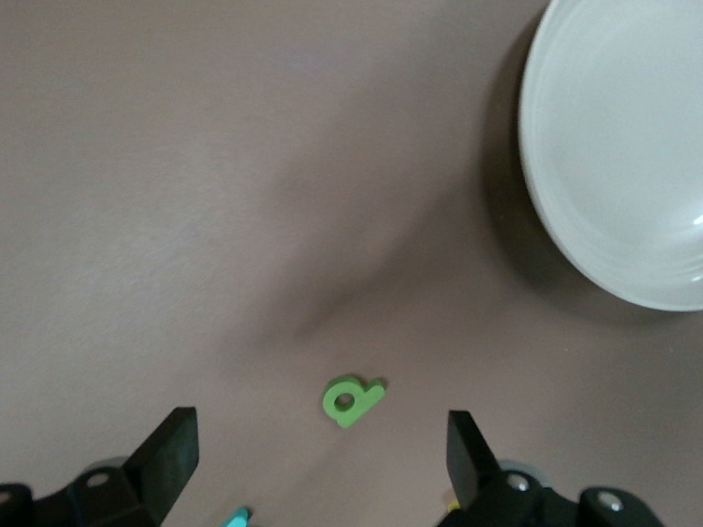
Point (436, 416) appears at a camera distance of 9.8 inches.
The camera is separated from point (60, 302) by 8.6 inches.
The depth of point (214, 504) is 9.7 inches.
Point (60, 302) lies at a distance from point (589, 21) of about 12.0 inches.
Point (227, 407) lies at roughly 9.3 inches from the camera.
In the real scene, point (436, 416) and point (490, 167) are separated by 5.7 inches, point to point.
